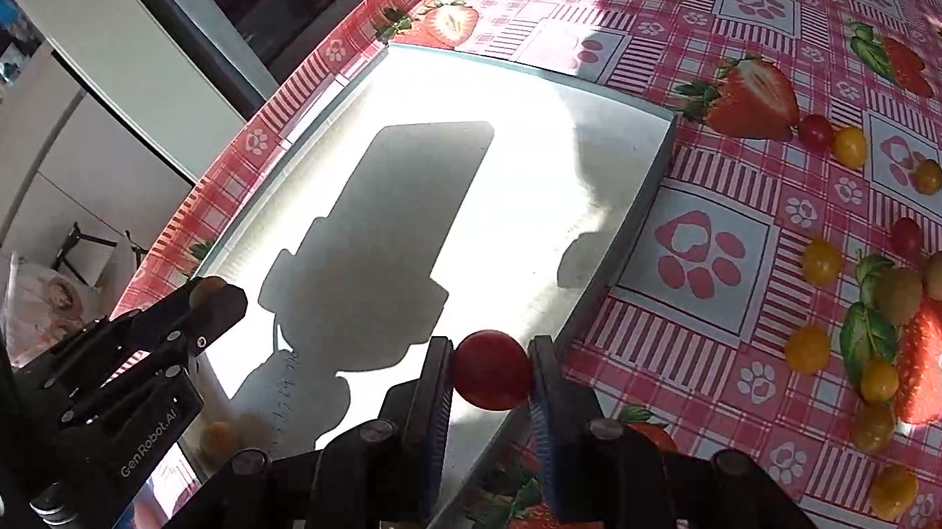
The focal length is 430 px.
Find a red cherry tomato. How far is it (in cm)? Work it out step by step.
Pixel: (492, 368)
Edge pixels: (492, 330), (492, 410)
Span in pixels = 410 - 330 = 80 px
Actual span ~ 2.2 cm
Distance from the camera = focal length * actual span / span in pixels = 430 * 2.2 / 80 = 11.8 cm
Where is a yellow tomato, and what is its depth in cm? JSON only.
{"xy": [810, 346], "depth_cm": 13.4}
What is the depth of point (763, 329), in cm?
15.9
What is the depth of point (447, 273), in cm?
21.4
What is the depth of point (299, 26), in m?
1.57
